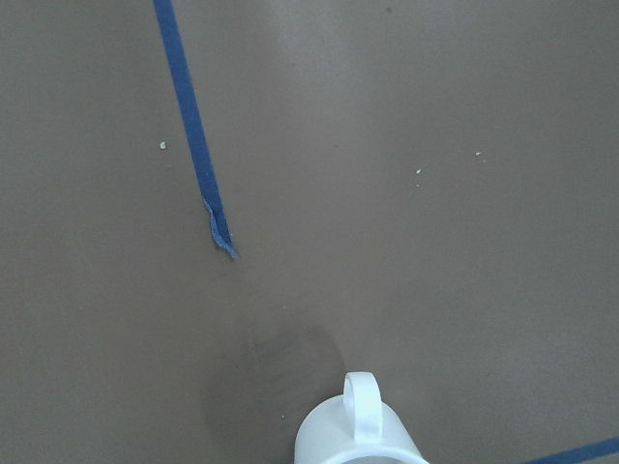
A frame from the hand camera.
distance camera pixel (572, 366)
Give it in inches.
Somewhere near 11.0 in.
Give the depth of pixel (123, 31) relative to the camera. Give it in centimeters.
I'd estimate 24.8 cm.
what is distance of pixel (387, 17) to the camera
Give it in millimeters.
255 mm or so.
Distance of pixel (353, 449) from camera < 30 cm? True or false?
True
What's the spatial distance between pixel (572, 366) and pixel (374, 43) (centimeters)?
Somewhere around 23.1 cm.
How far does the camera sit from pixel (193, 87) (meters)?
Close to 0.252 m.
